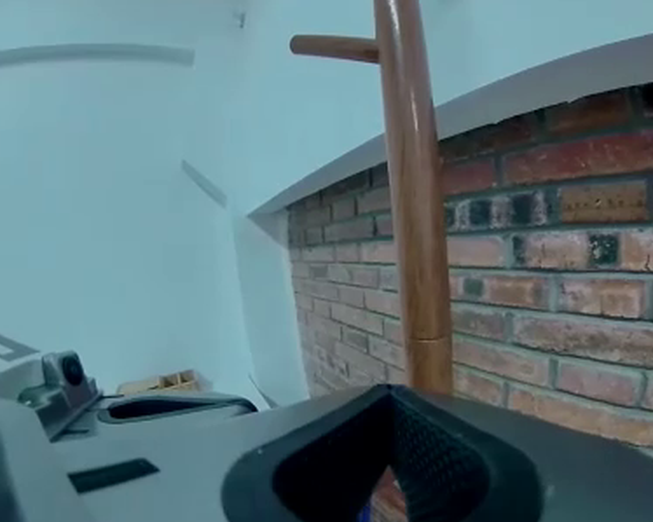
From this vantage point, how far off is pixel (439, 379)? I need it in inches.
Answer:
5.5 in
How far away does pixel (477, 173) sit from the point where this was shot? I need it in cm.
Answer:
32.2 cm
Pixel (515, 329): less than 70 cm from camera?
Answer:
Yes
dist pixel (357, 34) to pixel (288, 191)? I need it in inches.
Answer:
14.2 in
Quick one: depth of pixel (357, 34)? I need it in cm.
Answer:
31.0 cm
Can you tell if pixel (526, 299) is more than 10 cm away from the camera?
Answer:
Yes
